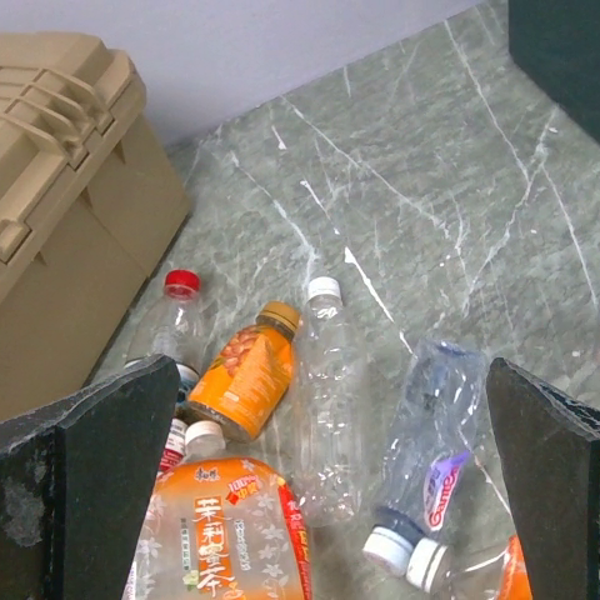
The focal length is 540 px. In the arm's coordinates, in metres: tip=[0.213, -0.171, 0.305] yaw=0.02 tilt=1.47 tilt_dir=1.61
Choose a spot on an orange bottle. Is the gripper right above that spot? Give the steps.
Orange bottle: pixel (234, 399)
Spot straight below the gripper: (402, 538)
Gap right in the picture ≈ -0.124 m
Gap up in the picture ≈ 0.099 m
Picture right, in the arm's axes = (cos(yaw), sin(yaw)) = (cos(0.02), sin(0.02)) = (1.000, 0.020)
Picture up, in the arm's axes = (-sin(yaw), cos(yaw)) = (-0.020, 1.000)
Move = gap right × picture right + gap up × picture up = -0.124 × (1.000, 0.020) + 0.099 × (-0.020, 1.000) = (-0.126, 0.097) m
Goal = tip + move = (0.213, -0.171) + (-0.126, 0.097) = (0.087, -0.074) m
Length of the move = √((-0.126)² + 0.097²) = 0.159 m
Lined up (within 0.02 m)? 0.159 ≥ 0.02, so no
